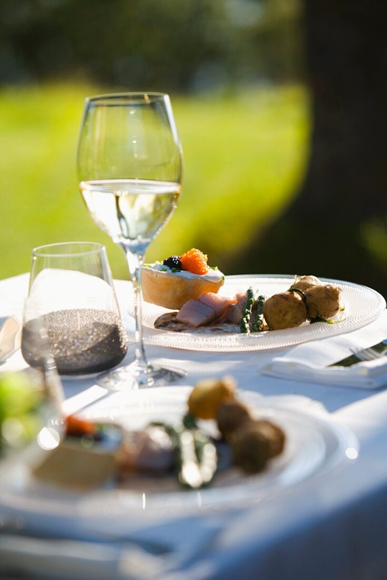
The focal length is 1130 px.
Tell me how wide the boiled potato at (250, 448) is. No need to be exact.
roughly 0.03 m
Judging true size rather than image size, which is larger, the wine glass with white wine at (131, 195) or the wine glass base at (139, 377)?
the wine glass with white wine
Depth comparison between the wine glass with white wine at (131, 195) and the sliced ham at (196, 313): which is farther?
the sliced ham
